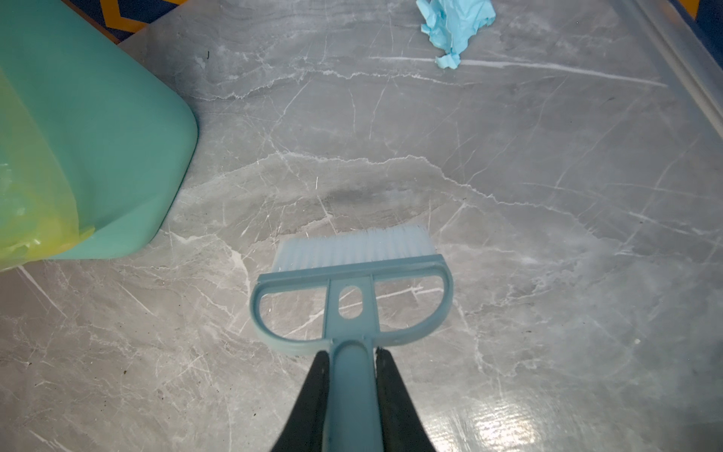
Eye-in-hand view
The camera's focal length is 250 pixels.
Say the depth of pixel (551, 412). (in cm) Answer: 17.1
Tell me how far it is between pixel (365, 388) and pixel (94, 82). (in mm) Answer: 264
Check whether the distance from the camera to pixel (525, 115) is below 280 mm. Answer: yes
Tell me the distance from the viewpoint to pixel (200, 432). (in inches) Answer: 9.0
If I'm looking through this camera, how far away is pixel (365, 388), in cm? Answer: 7.2
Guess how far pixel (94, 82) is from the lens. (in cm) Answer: 18.6
